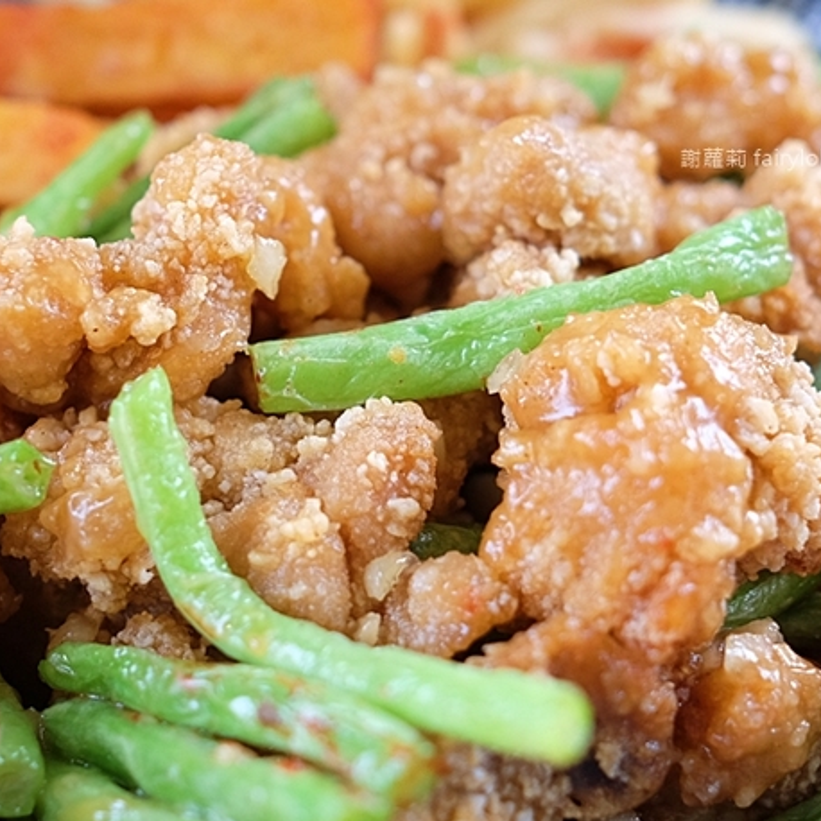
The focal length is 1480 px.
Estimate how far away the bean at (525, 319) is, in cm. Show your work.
Opposite edges: (257, 396), (789, 252)
Actual size ≈ 7.2 cm
Apparent size = √((789 - 257)² + (396 - 252)²) = 551 px
Depth = focal length × actual size / apparent size = 1480 × 7.2 / 551 = 19.3 cm
